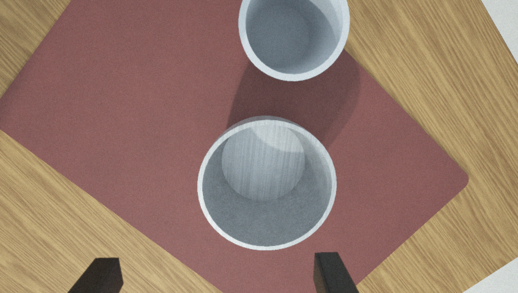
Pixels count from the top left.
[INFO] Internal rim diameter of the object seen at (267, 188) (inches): 3.9
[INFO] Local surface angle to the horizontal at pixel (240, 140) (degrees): 0
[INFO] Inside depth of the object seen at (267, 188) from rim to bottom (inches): 2.7
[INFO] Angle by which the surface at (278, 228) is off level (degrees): 85
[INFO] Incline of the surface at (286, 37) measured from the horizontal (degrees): 0
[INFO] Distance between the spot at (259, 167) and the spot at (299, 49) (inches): 4.5
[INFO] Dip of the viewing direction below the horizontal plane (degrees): 75
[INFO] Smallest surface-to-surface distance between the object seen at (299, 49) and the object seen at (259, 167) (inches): 1.2
